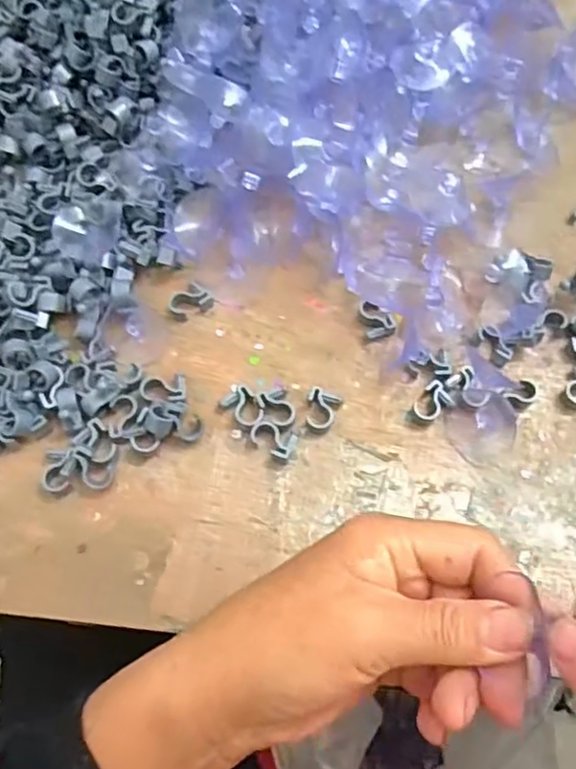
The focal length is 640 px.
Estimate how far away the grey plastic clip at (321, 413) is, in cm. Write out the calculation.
Endpoints: (327, 392), (310, 430)
Real size: about 2.4 cm
Size in pixels = sqrt((327 - 310)^2 + (430 - 392)^2) = 42 px
Distance from the camera = focal length * real size / size in pixels = 640 * 2.4 / 42 = 36.6 cm
